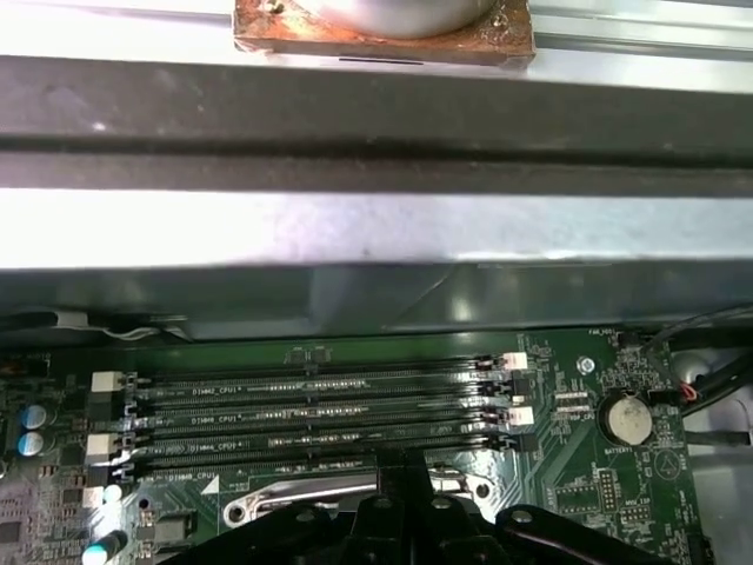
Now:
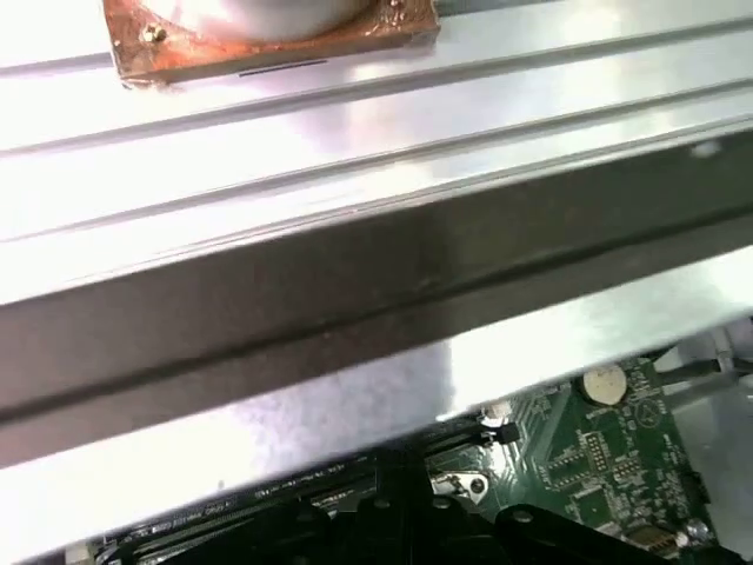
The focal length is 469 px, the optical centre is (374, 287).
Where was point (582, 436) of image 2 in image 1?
[597, 469]
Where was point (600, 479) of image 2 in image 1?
[606, 517]
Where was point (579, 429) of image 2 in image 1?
[595, 461]
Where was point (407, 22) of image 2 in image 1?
[505, 44]
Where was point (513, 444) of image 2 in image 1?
[527, 458]
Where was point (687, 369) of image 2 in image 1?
[716, 434]
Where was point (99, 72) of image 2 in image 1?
[217, 30]
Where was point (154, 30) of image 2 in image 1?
[274, 2]
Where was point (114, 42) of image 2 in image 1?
[237, 6]
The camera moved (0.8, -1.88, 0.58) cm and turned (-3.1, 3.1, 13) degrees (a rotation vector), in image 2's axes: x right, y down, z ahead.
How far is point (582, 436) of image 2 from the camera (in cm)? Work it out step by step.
Same point in image 1: (597, 469)
Lens distortion: small
Without the rotation = (597, 469) rotated by (3.1, -3.1, -13) degrees = (594, 387)
Disparity in y = 387 − 436 = -49 px
Pixels from centre = 387 − 287 = 100 px
Depth = (focal length × move down − pixels from centre × move ahead) / disparity = (469 × (-1.88) − 100 × 0.58) / (-49) = (-881.72 − 58) / (-49) = -939.72 / (-49) = 19.2 cm
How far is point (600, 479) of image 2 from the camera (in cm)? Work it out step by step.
Same point in image 1: (606, 517)
Lens distortion: small
Without the rotation = (606, 517) rotated by (3.1, -3.1, -13) degrees = (611, 429)
Disparity in y = 429 − 479 = -50 px
Pixels from centre = 429 − 287 = 142 px
Depth = (focal length × move down − pixels from centre × move ahead) / disparity = (469 × (-1.88) − 142 × 0.58) / (-50) = (-881.72 − 82.36) / (-50) = -964.08 / (-50) = 19.3 cm
